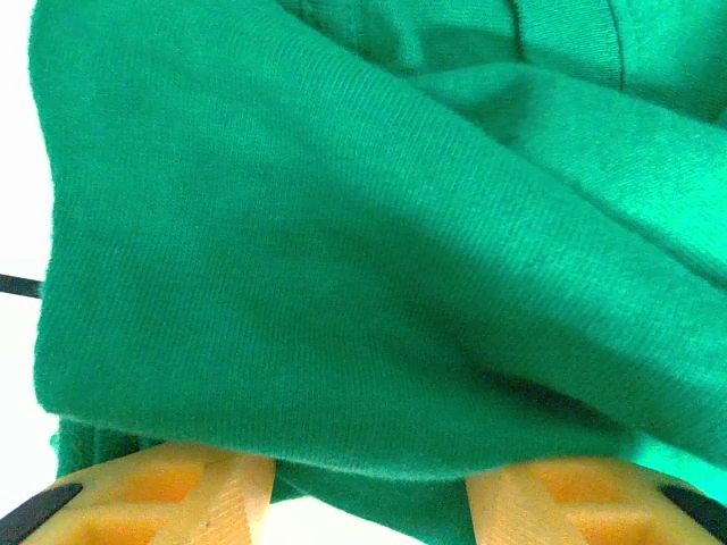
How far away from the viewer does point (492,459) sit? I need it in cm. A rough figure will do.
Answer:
7 cm
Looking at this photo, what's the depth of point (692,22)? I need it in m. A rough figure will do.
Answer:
0.10 m
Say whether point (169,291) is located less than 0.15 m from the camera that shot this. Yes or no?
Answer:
yes
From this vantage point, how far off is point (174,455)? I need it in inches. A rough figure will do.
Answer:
3 in
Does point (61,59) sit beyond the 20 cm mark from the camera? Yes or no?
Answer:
no
